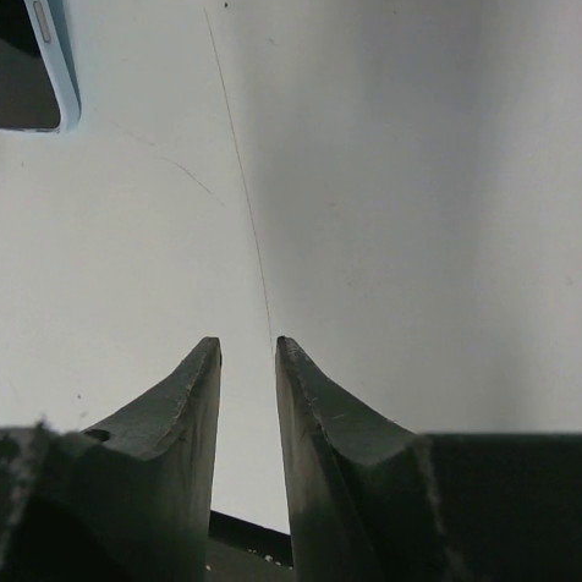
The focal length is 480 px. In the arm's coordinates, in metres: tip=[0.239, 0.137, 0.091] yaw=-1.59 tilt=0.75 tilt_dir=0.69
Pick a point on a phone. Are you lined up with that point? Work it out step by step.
Phone: at (14, 56)
Where the gripper would land if lowered straight down: (340, 271)
Error right in the image ≈ -0.176 m
Error up in the image ≈ 0.096 m
Image right, in the arm's axes = (cos(yaw), sin(yaw)) = (cos(-1.59), sin(-1.59)) = (-0.019, -1.000)
Image up, in the arm's axes = (-sin(yaw), cos(yaw)) = (1.000, -0.019)
Move = error right × image right + error up × image up = -0.176 × (-0.019, -1.000) + 0.096 × (1.000, -0.019) = (0.099, 0.174) m
Goal = tip + move = (0.239, 0.137) + (0.099, 0.174) = (0.338, 0.311) m
Length of the move = √(0.099² + 0.174²) = 0.200 m
Lined up (within 0.02 m)? 0.200 ≥ 0.02, so no
